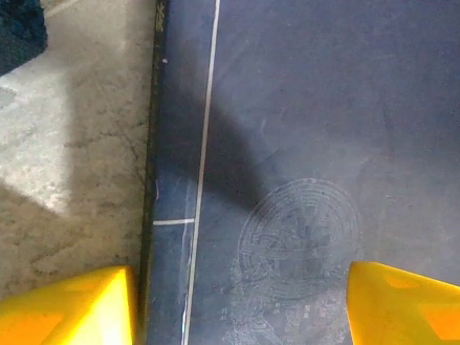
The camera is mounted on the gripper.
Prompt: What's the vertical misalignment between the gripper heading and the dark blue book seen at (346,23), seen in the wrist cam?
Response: 55 mm up

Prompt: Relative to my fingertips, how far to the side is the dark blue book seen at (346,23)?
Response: 22 mm to the right

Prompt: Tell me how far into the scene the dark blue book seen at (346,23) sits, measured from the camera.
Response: approximately 88 mm

